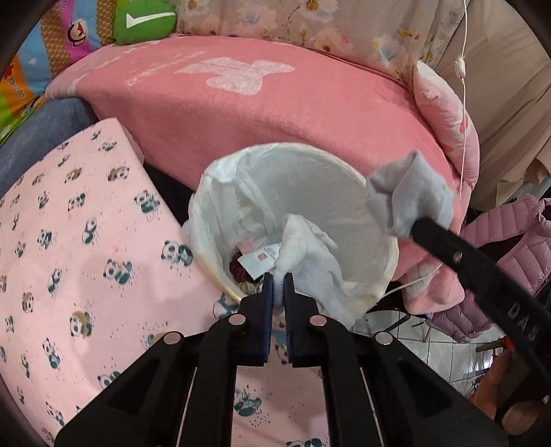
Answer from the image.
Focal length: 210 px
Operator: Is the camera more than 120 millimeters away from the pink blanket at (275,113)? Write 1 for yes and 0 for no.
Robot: 1
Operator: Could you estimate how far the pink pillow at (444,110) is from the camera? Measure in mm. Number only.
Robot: 373
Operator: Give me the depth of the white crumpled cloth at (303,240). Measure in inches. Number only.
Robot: 6.0
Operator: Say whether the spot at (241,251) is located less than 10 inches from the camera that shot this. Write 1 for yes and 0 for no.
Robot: 0
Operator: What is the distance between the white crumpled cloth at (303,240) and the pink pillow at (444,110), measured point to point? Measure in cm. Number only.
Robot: 57.0
